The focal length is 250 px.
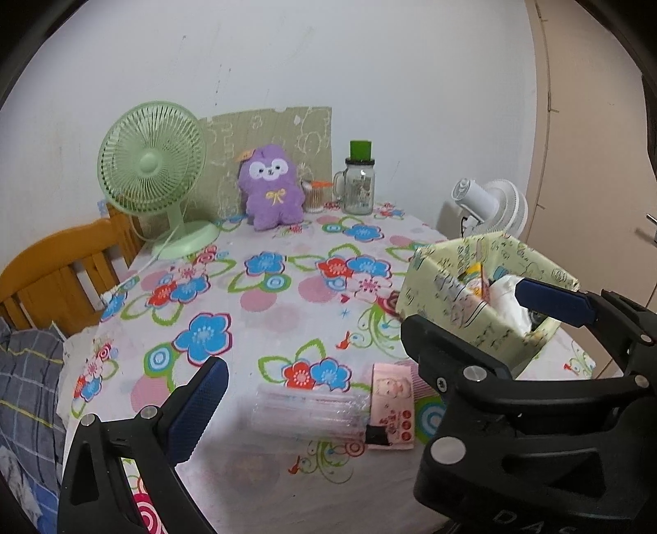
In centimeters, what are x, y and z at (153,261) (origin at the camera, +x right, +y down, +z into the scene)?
(-38.2, -5.5, 44.6)

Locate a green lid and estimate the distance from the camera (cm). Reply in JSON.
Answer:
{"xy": [361, 150], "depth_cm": 52.7}

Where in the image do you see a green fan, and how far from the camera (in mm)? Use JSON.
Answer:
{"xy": [152, 164], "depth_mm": 305}

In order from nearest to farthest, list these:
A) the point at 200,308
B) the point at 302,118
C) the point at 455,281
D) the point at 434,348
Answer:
the point at 434,348, the point at 455,281, the point at 200,308, the point at 302,118

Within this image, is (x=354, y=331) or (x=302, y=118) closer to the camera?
(x=354, y=331)

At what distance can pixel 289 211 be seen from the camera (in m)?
0.543

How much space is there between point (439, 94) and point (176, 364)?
3.199ft

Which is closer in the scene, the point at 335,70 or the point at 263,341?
the point at 263,341

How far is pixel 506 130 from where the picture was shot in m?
0.738

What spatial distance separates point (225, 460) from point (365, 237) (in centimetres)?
44.9

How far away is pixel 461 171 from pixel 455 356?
97.3 centimetres

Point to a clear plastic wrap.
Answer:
[304, 411]

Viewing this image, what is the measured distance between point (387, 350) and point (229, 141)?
23.38 inches

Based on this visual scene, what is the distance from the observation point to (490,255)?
12.47 inches

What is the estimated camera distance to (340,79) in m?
0.510

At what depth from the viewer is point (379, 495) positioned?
0.479 feet

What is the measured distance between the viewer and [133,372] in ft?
0.748

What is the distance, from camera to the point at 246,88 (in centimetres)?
45.5

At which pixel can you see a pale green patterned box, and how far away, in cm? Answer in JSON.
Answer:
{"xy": [435, 288], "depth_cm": 22.8}

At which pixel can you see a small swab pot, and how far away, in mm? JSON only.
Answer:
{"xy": [314, 197], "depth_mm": 607}

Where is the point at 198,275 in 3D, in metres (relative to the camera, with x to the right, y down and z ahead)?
(-0.232, -0.021, 0.401)

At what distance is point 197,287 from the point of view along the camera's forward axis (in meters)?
0.371

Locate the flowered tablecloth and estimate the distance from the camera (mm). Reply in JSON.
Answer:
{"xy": [267, 304], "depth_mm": 337}
